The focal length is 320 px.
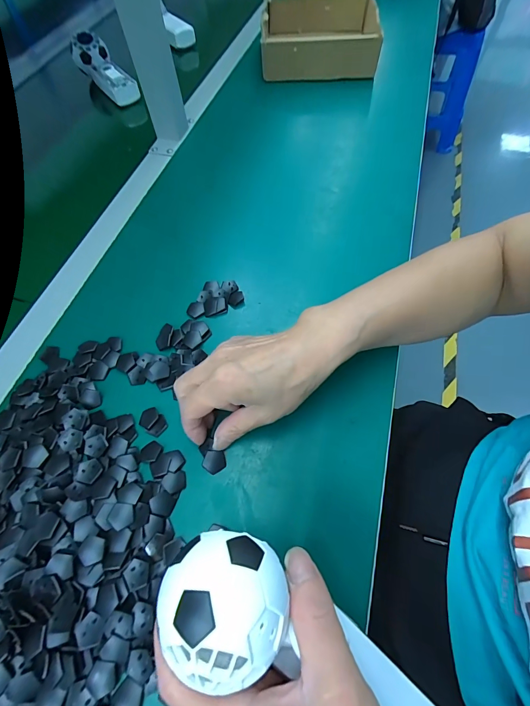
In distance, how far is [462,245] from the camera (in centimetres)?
27.1

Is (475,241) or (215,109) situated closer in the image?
(475,241)

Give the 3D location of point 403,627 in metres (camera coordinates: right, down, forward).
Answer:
(0.121, 0.240, 0.281)

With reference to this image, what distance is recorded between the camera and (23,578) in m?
0.220

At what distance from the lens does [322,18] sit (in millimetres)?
637

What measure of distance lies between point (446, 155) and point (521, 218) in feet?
5.777

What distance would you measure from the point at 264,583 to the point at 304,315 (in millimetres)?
178

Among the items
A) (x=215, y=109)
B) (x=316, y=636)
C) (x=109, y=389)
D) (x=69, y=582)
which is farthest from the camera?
(x=215, y=109)

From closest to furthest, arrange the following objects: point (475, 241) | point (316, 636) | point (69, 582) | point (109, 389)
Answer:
point (316, 636) → point (69, 582) → point (475, 241) → point (109, 389)

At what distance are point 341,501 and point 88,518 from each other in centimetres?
19.5

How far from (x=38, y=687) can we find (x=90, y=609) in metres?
0.046

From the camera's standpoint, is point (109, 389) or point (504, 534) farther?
point (109, 389)

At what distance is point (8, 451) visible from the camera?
0.267m

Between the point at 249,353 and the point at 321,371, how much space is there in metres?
0.055

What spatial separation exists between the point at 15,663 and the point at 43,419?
0.533 ft

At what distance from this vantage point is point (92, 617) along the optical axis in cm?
21.8

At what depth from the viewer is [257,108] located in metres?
0.546

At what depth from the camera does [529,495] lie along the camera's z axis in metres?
0.205

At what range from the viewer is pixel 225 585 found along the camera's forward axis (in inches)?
5.56

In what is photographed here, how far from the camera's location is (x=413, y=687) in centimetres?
17.2

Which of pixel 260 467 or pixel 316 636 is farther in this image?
pixel 260 467

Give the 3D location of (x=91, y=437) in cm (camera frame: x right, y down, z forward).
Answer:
(-14.6, 7.2, 27.1)

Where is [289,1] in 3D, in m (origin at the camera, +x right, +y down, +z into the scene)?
(0.047, -0.683, 0.623)
